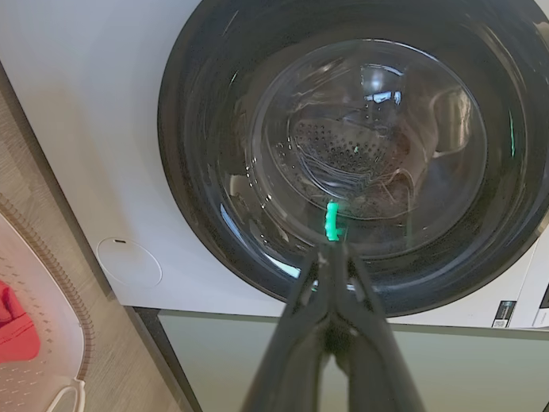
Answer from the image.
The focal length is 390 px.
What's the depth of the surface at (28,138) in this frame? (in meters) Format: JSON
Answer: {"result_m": 0.598}
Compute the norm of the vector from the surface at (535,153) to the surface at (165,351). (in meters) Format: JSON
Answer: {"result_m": 0.791}
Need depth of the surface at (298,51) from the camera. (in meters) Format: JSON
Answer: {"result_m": 0.419}
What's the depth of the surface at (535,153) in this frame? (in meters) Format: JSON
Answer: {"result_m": 0.370}
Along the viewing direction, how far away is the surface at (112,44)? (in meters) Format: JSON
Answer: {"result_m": 0.468}
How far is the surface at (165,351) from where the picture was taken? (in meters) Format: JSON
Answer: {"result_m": 0.866}
